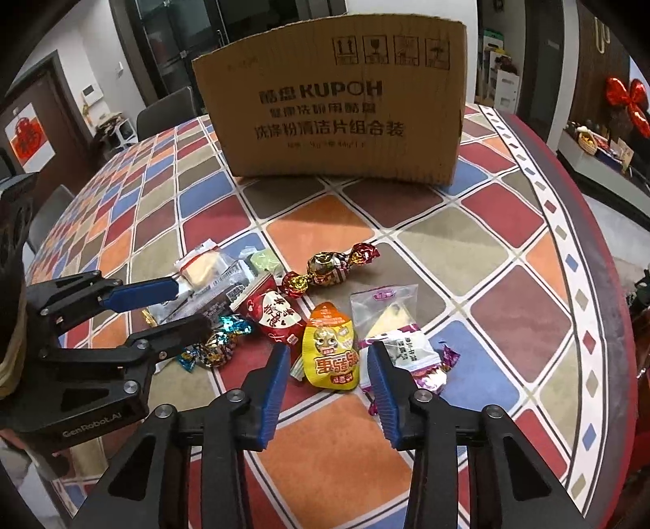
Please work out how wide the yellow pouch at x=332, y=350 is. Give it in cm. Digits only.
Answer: 2.7
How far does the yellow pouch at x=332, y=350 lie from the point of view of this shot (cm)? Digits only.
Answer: 12.2
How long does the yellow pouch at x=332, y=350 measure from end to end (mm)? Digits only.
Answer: 47
